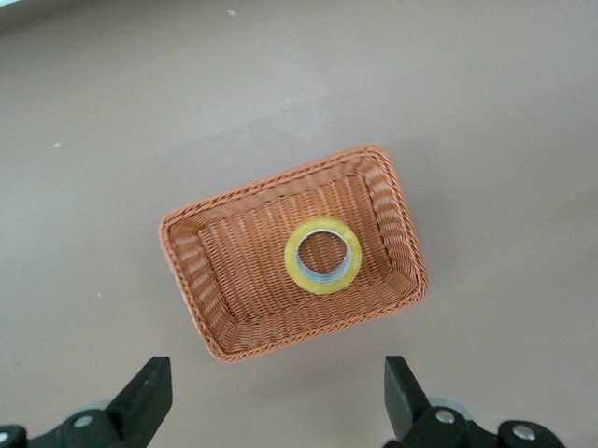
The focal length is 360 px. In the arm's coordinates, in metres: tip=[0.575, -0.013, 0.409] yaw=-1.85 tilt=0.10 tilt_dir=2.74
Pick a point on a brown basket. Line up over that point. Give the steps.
Brown basket: pixel (225, 240)
Going straight down, the gripper lands at: (298, 219)
Error right in the image ≈ -0.114 m
Error up in the image ≈ -0.031 m
Image right, in the arm's axes = (cos(yaw), sin(yaw)) = (cos(-1.85), sin(-1.85)) = (-0.276, -0.961)
Image up, in the arm's axes = (-sin(yaw), cos(yaw)) = (0.961, -0.276)
Move = error right · image right + error up · image up = -0.114 · (-0.276, -0.961) + (-0.031) · (0.961, -0.276) = (0.002, 0.118) m
New position = tip + move = (0.575, -0.013) + (0.002, 0.118) = (0.577, 0.105) m
Length of the move = √(0.002² + 0.118²) = 0.118 m
Lined up before the move (within 0.02 m)? 0.118 ≥ 0.02, so no
